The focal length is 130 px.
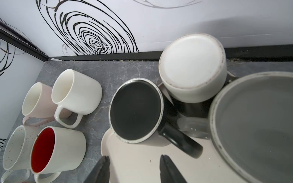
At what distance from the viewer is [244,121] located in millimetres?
98

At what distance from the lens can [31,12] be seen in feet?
1.138

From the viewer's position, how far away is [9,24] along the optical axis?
45.9 cm

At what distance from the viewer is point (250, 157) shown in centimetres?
9.1

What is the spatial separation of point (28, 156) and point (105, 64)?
0.903ft

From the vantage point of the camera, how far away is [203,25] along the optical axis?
234 millimetres

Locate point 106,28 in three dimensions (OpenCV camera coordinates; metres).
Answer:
(-0.108, -0.154, 0.319)

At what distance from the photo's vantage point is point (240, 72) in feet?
0.711

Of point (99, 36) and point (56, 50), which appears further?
point (56, 50)

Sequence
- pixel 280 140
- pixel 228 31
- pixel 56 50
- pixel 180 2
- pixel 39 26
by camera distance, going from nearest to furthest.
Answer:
pixel 280 140 → pixel 180 2 → pixel 228 31 → pixel 39 26 → pixel 56 50

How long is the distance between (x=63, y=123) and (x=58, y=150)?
0.218 ft

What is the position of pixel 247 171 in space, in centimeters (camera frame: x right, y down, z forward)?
(6.4, 4.8, 8.9)

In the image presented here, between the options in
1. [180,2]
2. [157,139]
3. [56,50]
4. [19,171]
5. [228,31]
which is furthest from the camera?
[56,50]

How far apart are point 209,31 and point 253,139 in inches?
7.94

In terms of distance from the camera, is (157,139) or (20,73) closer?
(157,139)

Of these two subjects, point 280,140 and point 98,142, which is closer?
point 280,140

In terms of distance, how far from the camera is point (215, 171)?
0.185 metres

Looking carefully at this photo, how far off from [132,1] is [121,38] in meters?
0.114

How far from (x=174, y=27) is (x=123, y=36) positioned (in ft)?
0.444

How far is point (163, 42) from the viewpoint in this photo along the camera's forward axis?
11.76 inches

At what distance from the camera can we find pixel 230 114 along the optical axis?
103 millimetres

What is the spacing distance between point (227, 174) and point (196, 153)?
7.5cm

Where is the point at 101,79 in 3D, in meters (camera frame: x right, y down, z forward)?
(-0.132, -0.032, 0.354)
